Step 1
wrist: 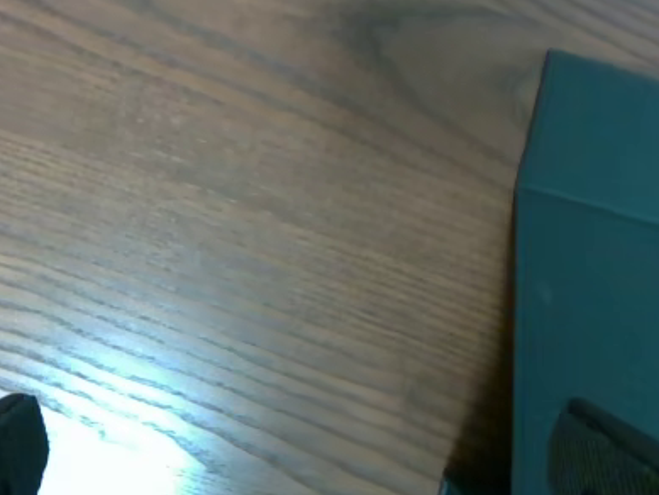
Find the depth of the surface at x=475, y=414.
about 31.4 cm
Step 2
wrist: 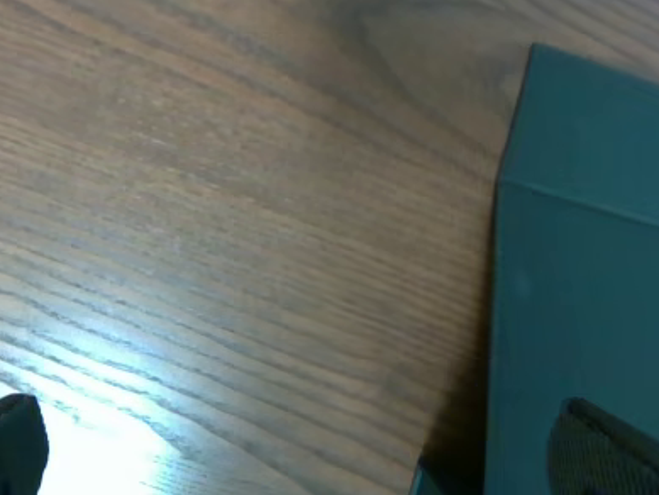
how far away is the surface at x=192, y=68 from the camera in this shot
about 28.2 cm
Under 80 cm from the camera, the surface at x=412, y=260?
yes
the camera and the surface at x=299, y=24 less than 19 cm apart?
no
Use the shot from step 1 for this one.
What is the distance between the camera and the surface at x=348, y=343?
about 30.3 cm
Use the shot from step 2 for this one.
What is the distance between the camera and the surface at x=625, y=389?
about 28.0 cm
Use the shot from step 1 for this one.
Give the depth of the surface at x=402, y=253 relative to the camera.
about 30.5 cm
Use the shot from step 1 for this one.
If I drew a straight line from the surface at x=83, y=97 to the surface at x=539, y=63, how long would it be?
about 24.9 cm
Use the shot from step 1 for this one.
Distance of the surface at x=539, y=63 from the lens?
about 31.1 cm
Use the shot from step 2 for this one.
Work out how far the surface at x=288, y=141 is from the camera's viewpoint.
about 29.2 cm
